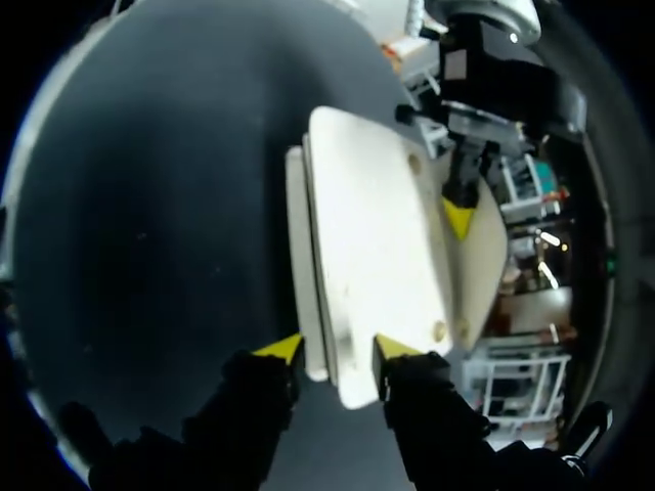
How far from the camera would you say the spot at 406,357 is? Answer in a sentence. The picture puts the spot at 406,357 at a depth of 75 millimetres.
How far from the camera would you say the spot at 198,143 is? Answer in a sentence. The picture puts the spot at 198,143 at a depth of 120 millimetres.
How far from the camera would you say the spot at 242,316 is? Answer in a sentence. The picture puts the spot at 242,316 at a depth of 131 millimetres.
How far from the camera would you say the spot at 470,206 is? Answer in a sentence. The picture puts the spot at 470,206 at a depth of 150 millimetres.
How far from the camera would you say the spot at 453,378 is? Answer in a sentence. The picture puts the spot at 453,378 at a depth of 406 millimetres.
